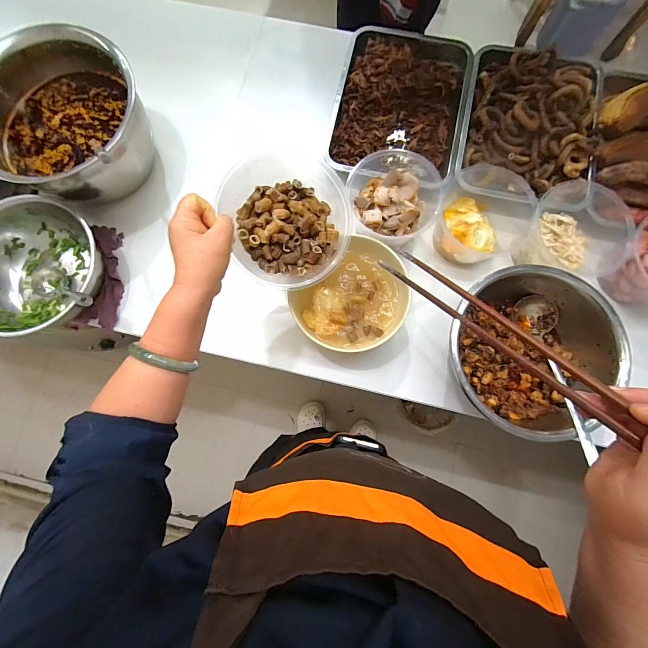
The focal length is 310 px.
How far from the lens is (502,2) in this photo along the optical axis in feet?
5.583

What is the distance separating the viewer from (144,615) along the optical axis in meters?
0.160

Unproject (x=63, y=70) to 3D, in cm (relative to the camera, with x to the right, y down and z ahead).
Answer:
(-52.1, -50.8, 62.1)

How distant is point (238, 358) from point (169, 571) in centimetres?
41.0

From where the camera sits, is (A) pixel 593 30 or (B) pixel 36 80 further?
(A) pixel 593 30

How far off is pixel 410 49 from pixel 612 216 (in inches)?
20.89

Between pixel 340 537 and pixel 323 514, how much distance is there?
2.2 centimetres

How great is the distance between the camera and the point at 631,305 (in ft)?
1.982

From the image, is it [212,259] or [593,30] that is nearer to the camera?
[212,259]

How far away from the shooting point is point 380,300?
569 millimetres

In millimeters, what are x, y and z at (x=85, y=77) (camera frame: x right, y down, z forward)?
(-476, -491, 619)

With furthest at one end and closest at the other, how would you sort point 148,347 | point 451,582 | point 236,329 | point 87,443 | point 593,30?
point 593,30 → point 236,329 → point 148,347 → point 87,443 → point 451,582

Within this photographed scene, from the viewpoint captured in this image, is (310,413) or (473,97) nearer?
(473,97)

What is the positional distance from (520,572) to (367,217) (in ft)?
1.751

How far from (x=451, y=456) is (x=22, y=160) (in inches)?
62.12

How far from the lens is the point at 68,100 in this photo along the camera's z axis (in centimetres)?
61.9

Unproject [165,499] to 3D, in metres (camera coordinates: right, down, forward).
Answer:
(-0.160, 0.177, 0.313)

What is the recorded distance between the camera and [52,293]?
0.626m

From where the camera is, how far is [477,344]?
561mm

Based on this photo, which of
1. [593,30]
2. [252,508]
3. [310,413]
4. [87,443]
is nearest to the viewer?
[252,508]

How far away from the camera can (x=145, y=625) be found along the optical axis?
156mm

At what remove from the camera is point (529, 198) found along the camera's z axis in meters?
0.540

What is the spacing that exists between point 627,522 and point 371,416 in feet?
3.789
